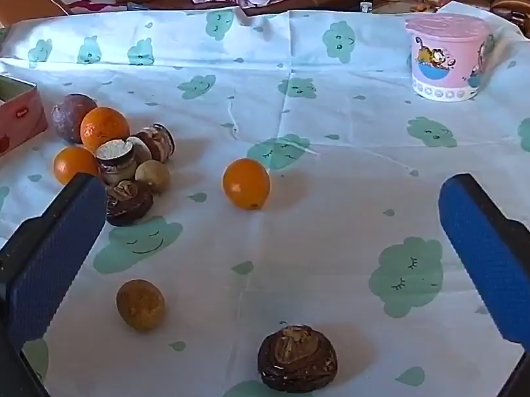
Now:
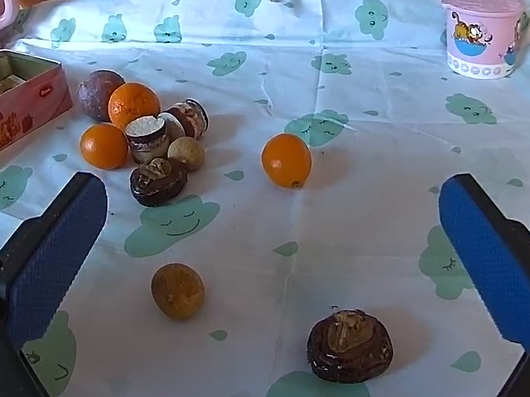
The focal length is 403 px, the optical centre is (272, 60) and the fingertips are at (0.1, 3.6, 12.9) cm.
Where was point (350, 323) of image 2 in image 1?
[295, 338]
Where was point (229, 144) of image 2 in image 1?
[194, 168]
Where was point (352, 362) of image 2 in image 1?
[296, 372]
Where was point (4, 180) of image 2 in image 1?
out of view
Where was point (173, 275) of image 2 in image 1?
[136, 290]
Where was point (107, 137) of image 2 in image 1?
[79, 159]
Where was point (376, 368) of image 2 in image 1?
[320, 379]
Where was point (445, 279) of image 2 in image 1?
[394, 298]
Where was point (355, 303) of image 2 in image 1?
[303, 319]
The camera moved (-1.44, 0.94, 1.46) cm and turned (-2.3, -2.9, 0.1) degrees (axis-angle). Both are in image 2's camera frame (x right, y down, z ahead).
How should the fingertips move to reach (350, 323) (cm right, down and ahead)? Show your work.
Same point in image 1: (295, 338)
Lens distortion: too large to triangulate
Estimated depth ≈ 14.4 cm
Right of the camera ≈ 3.4 cm
Down from the camera ≈ 11.3 cm
Offset = (right, down, depth) - fingertips = (3.4, 11.3, 14.4) - (0.1, 3.6, 12.9) = (3.3, 7.7, 1.5) cm
Between the fingers? no
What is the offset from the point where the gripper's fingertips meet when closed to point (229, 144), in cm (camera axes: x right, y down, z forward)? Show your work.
Same point in image 1: (194, 168)
Lens distortion: too large to triangulate
Estimated depth ≈ 32.2 cm
Right of the camera ≈ -3.5 cm
Down from the camera ≈ 6.9 cm
Offset = (right, down, depth) - fingertips = (-3.5, 6.9, 32.2) - (0.1, 3.6, 12.9) = (-3.6, 3.3, 19.3) cm
Between the fingers? no
